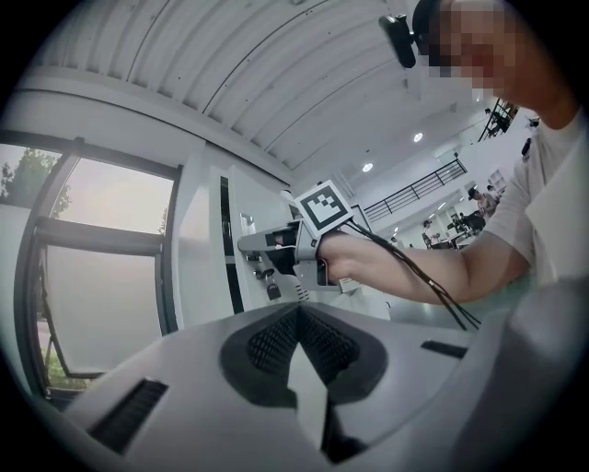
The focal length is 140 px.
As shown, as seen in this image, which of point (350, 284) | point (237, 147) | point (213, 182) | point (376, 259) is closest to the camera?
point (376, 259)

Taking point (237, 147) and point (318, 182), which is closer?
point (237, 147)

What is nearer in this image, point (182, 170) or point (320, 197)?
point (320, 197)

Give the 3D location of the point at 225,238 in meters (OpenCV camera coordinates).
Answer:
(-0.150, 0.006, 0.276)

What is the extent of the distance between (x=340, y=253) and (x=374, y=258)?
0.048 meters

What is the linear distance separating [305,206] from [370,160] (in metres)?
6.228

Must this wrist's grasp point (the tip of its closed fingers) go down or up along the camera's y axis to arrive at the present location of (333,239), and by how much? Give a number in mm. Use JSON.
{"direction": "up", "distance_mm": 48}

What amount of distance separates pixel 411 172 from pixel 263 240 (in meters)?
7.473

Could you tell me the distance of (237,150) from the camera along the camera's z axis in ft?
3.599

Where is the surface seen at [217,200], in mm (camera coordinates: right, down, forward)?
(-185, -83, 299)

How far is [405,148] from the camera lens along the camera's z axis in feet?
14.068

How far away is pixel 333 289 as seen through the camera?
0.203 metres

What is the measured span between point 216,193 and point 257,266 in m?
0.209

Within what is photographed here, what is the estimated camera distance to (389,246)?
0.175 metres

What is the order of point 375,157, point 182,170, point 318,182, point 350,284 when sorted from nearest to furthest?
1. point 350,284
2. point 182,170
3. point 318,182
4. point 375,157

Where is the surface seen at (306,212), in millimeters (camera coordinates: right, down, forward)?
(15, -31, 187)

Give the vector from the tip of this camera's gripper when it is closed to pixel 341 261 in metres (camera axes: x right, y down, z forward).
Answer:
(0.059, -0.016, 0.085)

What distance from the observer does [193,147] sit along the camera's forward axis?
0.783 m

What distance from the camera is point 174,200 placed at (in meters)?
0.771

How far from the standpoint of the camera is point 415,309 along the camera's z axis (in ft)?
7.887

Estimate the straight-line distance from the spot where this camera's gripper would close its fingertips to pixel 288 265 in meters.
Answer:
0.155

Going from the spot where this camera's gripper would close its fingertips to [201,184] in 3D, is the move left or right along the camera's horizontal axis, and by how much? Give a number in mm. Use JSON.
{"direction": "left", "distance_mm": 623}

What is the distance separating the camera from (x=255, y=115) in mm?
1002

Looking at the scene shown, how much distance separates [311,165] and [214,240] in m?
1.644

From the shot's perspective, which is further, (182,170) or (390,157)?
(390,157)

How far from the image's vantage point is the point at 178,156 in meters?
0.817

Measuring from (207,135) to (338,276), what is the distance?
132.8 cm
